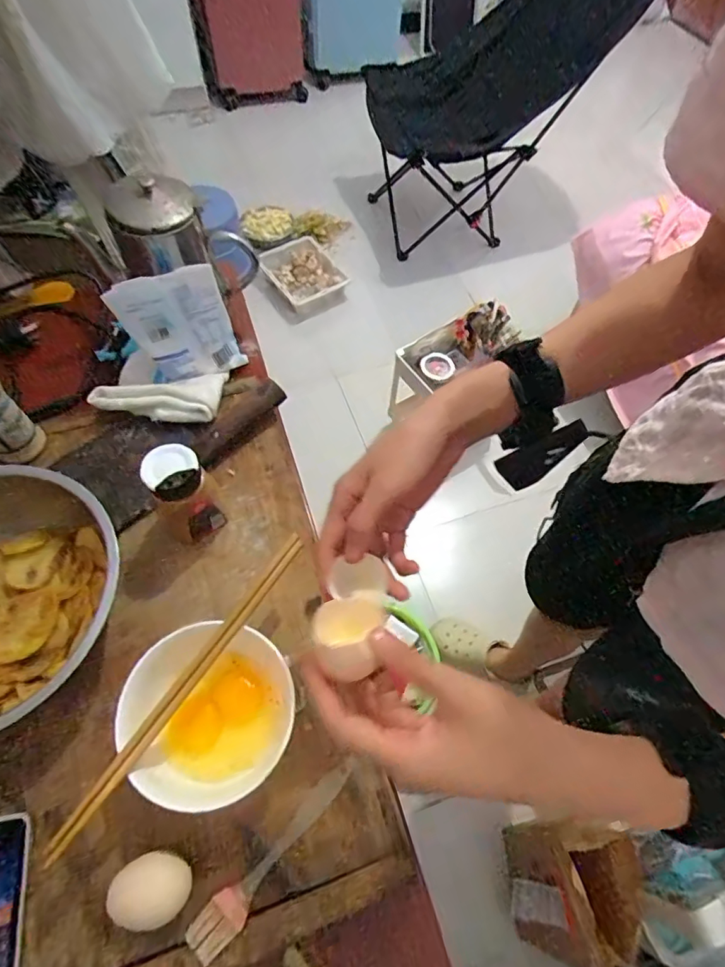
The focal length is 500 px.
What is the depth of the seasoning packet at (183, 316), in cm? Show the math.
Endpoints: (153, 276), (193, 378)
Real span ~ 12.4 cm
Span in the image = sqrt((193 - 153)**2 + (378 - 276)**2) = 110 px
Depth = focal length * real span / span in the image = 500 * 12.4 / 110 = 56.4 cm
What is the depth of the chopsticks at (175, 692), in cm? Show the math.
Endpoints: (299, 542), (44, 863)
Real span ~ 30.6 cm
Span in the image = sqrt((299 - 44)**2 + (863 - 542)**2) = 410 px
Depth = focal length * real span / span in the image = 500 * 30.6 / 410 = 37.3 cm
